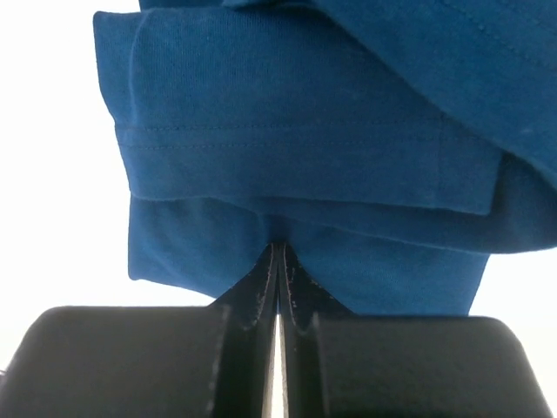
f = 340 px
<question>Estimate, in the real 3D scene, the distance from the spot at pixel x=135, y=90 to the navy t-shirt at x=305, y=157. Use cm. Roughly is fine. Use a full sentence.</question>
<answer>In the real scene, the spot at pixel x=135, y=90 and the navy t-shirt at x=305, y=157 are separated by 6cm, point to point.</answer>
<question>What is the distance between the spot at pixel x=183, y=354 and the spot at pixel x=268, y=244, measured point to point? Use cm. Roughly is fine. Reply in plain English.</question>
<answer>Straight-line distance, the spot at pixel x=183, y=354 to the spot at pixel x=268, y=244: 11cm.</answer>
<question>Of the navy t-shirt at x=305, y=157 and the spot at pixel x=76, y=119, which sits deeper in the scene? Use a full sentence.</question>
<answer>Seen from the camera, of the navy t-shirt at x=305, y=157 and the spot at pixel x=76, y=119 the further one is the spot at pixel x=76, y=119.</answer>
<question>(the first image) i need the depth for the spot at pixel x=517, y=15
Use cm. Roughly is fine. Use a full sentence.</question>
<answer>Seen from the camera, the spot at pixel x=517, y=15 lies at a depth of 8cm.</answer>
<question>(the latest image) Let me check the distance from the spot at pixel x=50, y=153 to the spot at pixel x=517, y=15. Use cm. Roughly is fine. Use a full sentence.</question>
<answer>distance from the spot at pixel x=50, y=153 to the spot at pixel x=517, y=15 is roughly 22cm</answer>
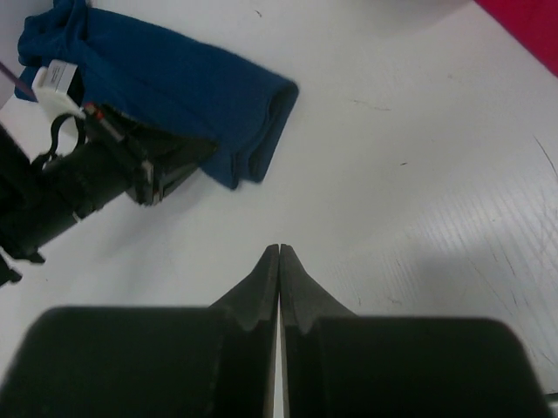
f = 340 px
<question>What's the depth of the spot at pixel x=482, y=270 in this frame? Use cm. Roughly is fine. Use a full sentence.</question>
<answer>The distance from the camera to the spot at pixel x=482, y=270 comes out to 25cm.</answer>
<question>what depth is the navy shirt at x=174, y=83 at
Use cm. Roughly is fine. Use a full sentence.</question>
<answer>The navy shirt at x=174, y=83 is at a depth of 43cm.</answer>
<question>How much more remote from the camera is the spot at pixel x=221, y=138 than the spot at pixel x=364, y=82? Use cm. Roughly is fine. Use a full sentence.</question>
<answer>Behind the spot at pixel x=364, y=82, at a greater camera distance, sits the spot at pixel x=221, y=138, by 7cm.</answer>
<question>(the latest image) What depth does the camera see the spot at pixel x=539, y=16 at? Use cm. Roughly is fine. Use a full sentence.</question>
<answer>The camera is separated from the spot at pixel x=539, y=16 by 24cm.</answer>
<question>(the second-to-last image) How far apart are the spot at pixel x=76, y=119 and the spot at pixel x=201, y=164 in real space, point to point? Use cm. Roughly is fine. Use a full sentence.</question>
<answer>The 3D distance between the spot at pixel x=76, y=119 and the spot at pixel x=201, y=164 comes to 10cm.</answer>
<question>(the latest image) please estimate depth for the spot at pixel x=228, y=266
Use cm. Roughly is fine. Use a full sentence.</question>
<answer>The spot at pixel x=228, y=266 has a depth from the camera of 36cm.</answer>
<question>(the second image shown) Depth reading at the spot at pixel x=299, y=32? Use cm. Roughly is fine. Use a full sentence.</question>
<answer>The z-distance from the camera to the spot at pixel x=299, y=32 is 35cm.</answer>
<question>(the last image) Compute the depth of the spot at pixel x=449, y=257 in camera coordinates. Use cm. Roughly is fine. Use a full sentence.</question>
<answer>From the look of it, the spot at pixel x=449, y=257 is 26cm from the camera.</answer>
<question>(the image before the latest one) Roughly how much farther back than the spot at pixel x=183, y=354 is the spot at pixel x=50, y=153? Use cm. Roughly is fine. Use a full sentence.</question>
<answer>The front-to-back separation from the spot at pixel x=183, y=354 back to the spot at pixel x=50, y=153 is 16cm.</answer>
